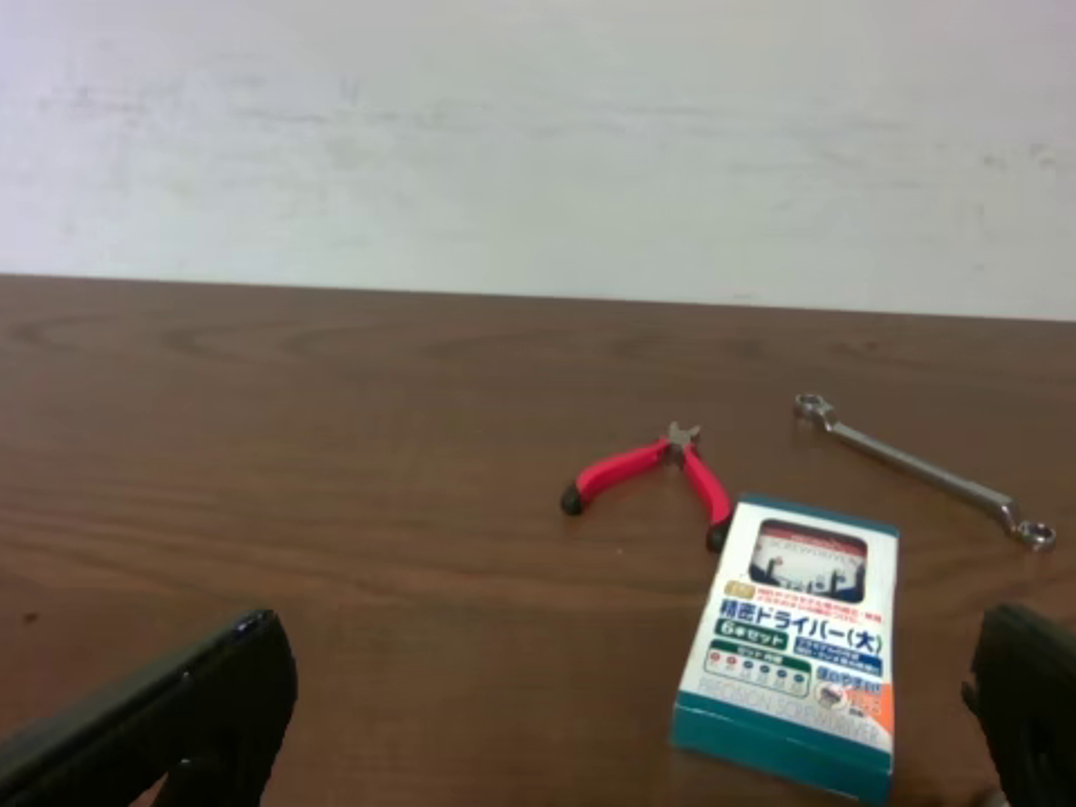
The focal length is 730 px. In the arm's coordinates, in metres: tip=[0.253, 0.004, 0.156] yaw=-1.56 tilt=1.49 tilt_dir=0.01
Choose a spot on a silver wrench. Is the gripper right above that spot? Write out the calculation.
Silver wrench: at (1032, 534)
Spot straight below the gripper: below the image
Gap right in the image ≈ 0.214 m
Gap up in the image ≈ 0.229 m
Image right, in the arm's axes = (cos(yaw), sin(yaw)) = (cos(-1.56), sin(-1.56)) = (0.011, -1.000)
Image up, in the arm's axes = (-sin(yaw), cos(yaw)) = (1.000, 0.011)
Move = gap right × image right + gap up × image up = 0.214 × (0.011, -1.000) + 0.229 × (1.000, 0.011) = (0.231, -0.211) m
Goal = tip + move = (0.253, 0.004) + (0.231, -0.211) = (0.484, -0.207) m
Length of the move = √(0.231² + (-0.211)²) = 0.313 m
Lined up (within 0.02 m)? 0.313 ≥ 0.02, so no
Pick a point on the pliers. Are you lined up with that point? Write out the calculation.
Pliers: at (622, 467)
Spot straight below the gripper: below the image
Gap right in the image ≈ 0.002 m
Gap up in the image ≈ 0.269 m
Image right, in the arm's axes = (cos(yaw), sin(yaw)) = (cos(-1.56), sin(-1.56)) = (0.011, -1.000)
Image up, in the arm's axes = (-sin(yaw), cos(yaw)) = (1.000, 0.011)
Move = gap right × image right + gap up × image up = 0.002 × (0.011, -1.000) + 0.269 × (1.000, 0.011) = (0.269, 0.001) m
Goal = tip + move = (0.253, 0.004) + (0.269, 0.001) = (0.522, 0.005) m
Length of the move = √(0.269² + 0.001²) = 0.269 m
Lined up (within 0.02 m)? 0.269 ≥ 0.02, so no
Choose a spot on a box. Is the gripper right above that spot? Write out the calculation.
Box: at (787, 682)
Spot straight below the gripper: below the image
Gap right in the image ≈ 0.063 m
Gap up in the image ≈ 0.118 m
Image right, in the arm's axes = (cos(yaw), sin(yaw)) = (cos(-1.56), sin(-1.56)) = (0.011, -1.000)
Image up, in the arm's axes = (-sin(yaw), cos(yaw)) = (1.000, 0.011)
Move = gap right × image right + gap up × image up = 0.063 × (0.011, -1.000) + 0.118 × (1.000, 0.011) = (0.119, -0.062) m
Goal = tip + move = (0.253, 0.004) + (0.119, -0.062) = (0.372, -0.058) m
Length of the move = √(0.119² + (-0.062)²) = 0.134 m
Lined up (within 0.02 m)? 0.134 ≥ 0.02, so no
